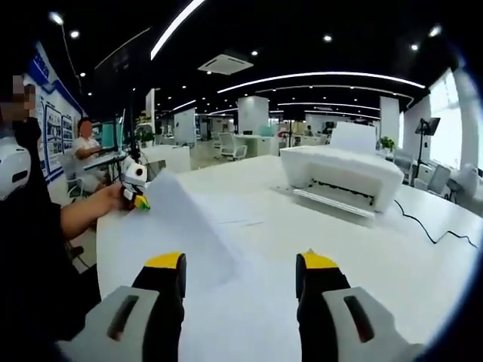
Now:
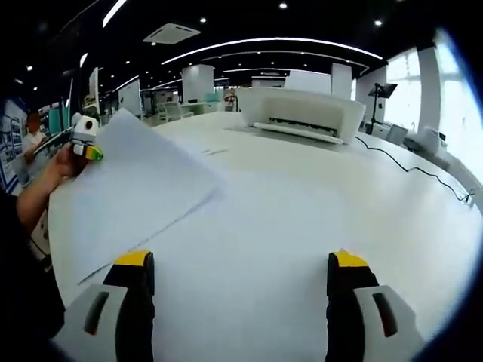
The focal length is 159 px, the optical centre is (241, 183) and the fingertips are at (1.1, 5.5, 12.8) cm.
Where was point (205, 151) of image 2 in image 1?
[241, 220]
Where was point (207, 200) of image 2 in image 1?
[230, 281]
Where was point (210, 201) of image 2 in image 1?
[230, 282]
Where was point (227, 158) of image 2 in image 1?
[259, 234]
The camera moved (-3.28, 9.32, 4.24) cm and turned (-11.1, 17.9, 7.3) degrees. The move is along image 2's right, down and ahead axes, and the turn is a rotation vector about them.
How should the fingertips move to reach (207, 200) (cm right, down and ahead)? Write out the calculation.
In image 1: (230, 281)
Lens distortion: too large to triangulate
Estimated depth ~ 18.4 cm
Right of the camera = (x - centre x) * depth / focal length = (207 - 241) * 18.4 / 159 = -3.9 cm
Down from the camera = (y - centre y) * depth / focal length = (200 - 183) * 18.4 / 159 = 2.0 cm
From the fingertips = (right, down, depth) - fingertips = (-3.9, 2.0, 18.4) - (1.1, 5.5, 12.8) = (-5.0, -3.5, 5.6) cm
If I closed now, would that point be between the fingertips? no
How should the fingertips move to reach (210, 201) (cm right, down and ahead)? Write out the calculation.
In image 1: (230, 282)
Lens distortion: too large to triangulate
Estimated depth ~ 18.1 cm
Right of the camera ~ -3.6 cm
Down from the camera ~ 2.2 cm
From the fingertips = (right, down, depth) - fingertips = (-3.6, 2.2, 18.1) - (1.1, 5.5, 12.8) = (-4.7, -3.3, 5.3) cm
If I closed now, would that point be between the fingertips? no
